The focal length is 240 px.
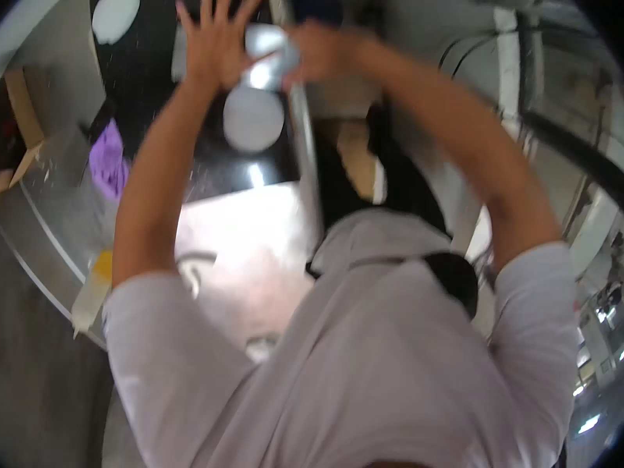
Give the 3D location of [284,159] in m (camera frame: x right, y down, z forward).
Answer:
(-0.047, -0.134, 0.412)

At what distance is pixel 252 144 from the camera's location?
365mm

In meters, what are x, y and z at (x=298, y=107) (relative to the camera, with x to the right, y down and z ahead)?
(-0.020, -0.213, 0.363)

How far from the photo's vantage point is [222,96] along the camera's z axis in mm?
317

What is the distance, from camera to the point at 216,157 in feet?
1.243

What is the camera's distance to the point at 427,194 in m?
0.659

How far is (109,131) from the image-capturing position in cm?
30.0

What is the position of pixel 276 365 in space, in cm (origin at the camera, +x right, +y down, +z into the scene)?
(-2.9, 11.4, 18.5)

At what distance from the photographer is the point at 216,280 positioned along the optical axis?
593 millimetres

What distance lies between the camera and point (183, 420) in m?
0.111

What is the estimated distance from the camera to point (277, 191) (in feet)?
1.689

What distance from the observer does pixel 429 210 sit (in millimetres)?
621

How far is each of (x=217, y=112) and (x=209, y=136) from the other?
43 mm
